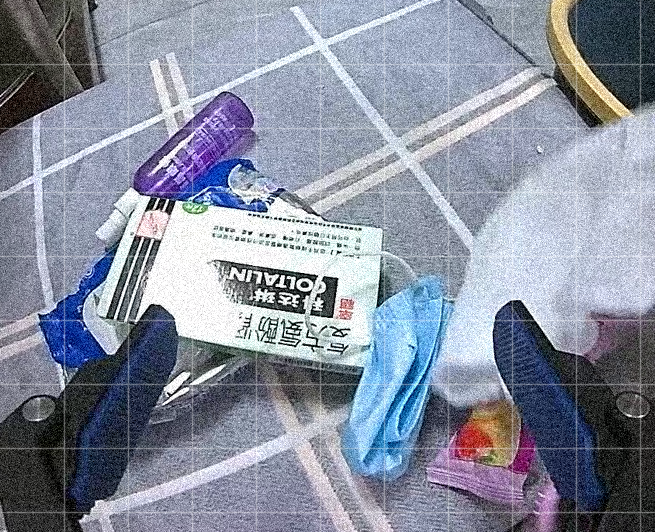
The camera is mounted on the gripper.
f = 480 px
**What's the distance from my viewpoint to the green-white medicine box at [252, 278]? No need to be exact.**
218 millimeters

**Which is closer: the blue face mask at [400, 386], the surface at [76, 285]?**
The blue face mask at [400, 386]

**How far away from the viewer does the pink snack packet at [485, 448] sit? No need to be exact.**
190 millimeters

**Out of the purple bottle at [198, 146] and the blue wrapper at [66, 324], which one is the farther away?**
The purple bottle

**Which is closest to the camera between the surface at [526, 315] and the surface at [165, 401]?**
The surface at [526, 315]

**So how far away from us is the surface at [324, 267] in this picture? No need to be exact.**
223 millimeters

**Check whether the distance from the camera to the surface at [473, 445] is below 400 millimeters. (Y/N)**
Y

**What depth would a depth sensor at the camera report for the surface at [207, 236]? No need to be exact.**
227 millimeters

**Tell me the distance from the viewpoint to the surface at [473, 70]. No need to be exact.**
321 millimeters

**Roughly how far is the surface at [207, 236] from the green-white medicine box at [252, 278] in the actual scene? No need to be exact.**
32 millimeters

